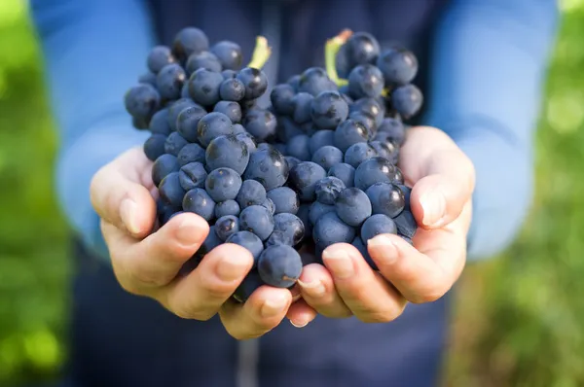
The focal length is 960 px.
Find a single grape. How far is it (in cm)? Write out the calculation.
Location: (268, 168)
Edges: (249, 158), (287, 178)
Size in the image = sqrt((287 - 249)^2 + (178 - 158)^2) = 43 px
Real size: about 1.7 cm
Distance = focal length * real size / size in the image = 960 * 1.7 / 43 = 38.0 cm
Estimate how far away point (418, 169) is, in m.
0.424
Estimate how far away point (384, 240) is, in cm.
35.6
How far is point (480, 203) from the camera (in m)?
0.516
